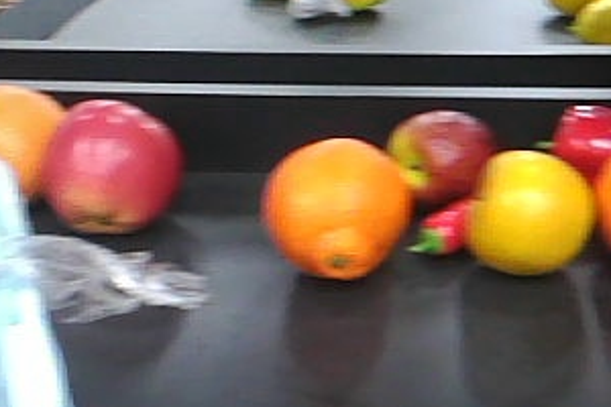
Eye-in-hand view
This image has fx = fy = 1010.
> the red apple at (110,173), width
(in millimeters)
97 mm
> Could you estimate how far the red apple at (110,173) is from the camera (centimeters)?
70.3 cm
